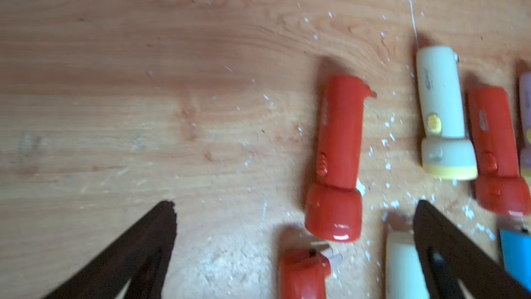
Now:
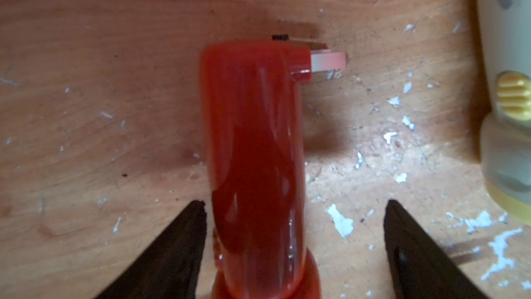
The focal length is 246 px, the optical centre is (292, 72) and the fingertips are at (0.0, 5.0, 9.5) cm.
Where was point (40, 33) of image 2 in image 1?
[252, 52]
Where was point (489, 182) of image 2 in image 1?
[426, 164]
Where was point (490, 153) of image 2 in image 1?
[426, 149]
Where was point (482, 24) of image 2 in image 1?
[421, 96]
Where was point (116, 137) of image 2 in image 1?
[266, 109]
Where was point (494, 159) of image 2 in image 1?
[428, 151]
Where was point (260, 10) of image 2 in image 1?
[341, 70]
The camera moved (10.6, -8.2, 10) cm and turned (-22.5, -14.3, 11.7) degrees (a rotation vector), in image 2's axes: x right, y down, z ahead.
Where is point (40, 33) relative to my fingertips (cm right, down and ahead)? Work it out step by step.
Match in image 1: (252, 52)
Lens distortion: small
With the camera's turn undone = (252, 52) rotated by (22.5, 14.3, -11.7) degrees = (299, -50)
Parallax in x = 299 − 40 = 259 px
Pixels from centre = 299 − 292 = 7 px
Depth = (focal length × move right − pixels from centre × move ahead) / parallax = (246 × 10.6 − 7 × 10) / 259 = (2607.6 − 70) / 259 = 2537.6 / 259 = 9.8 cm
Right of the camera = (x − centre x) × depth / focal length = (40 − 292) × 9.8 / 246 = -10.0 cm
Down from the camera = (y − centre y) × depth / focal length = (33 − 72) × 9.8 / 246 = -1.6 cm
From the fingertips = (right, down, depth) − fingertips = (-10.0, -1.6, 9.8) − (0.0, 5.0, 9.5) = (-10.0, -6.6, 0.3) cm
Between the fingers? no
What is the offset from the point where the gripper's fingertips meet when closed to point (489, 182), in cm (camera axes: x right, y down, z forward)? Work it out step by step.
Match in image 1: (426, 164)
Lens distortion: small
With the camera's turn undone = (426, 164) rotated by (22.5, 14.3, -11.7) degrees = (519, 32)
Parallax in y = 32 − 182 = -150 px
Pixels from centre = 32 − 72 = -40 px
Depth = (focal length × move down − pixels from centre × move ahead) / parallax = (246 × (-8.2) − (-40) × 10) / (-150) = (-2017.2 − (-400)) / (-150) = -1617.2 / (-150) = 10.8 cm
Right of the camera ≈ 8.7 cm
Down from the camera ≈ 4.5 cm
From the fingertips = (right, down, depth) − fingertips = (8.7, 4.5, 10.8) − (0.0, 5.0, 9.5) = (8.7, -0.5, 1.3) cm
Between the fingers? no
